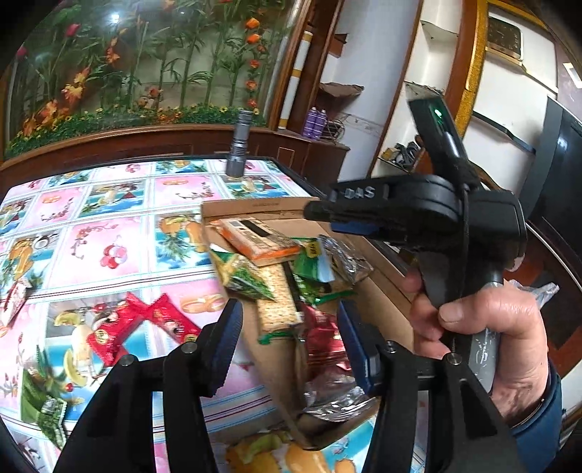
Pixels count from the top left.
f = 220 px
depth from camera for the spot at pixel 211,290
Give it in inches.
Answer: Its depth is about 8.7 inches.
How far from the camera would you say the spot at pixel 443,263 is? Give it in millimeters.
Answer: Maybe 111 millimeters.
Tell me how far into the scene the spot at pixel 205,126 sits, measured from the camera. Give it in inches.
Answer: Approximately 41.1 inches.
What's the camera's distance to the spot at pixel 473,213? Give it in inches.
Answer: Roughly 3.2 inches.
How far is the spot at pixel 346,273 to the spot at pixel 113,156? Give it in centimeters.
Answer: Looks like 123.0 centimeters.
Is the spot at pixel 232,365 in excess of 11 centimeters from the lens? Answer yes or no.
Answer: Yes.
